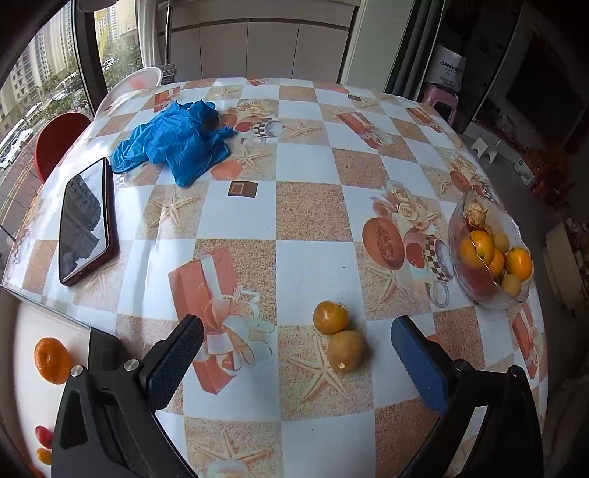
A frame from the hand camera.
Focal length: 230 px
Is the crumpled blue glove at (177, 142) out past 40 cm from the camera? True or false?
False

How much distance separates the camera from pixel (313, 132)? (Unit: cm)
26.0 cm

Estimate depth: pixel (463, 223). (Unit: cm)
15.4 cm

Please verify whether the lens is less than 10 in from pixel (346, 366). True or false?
True

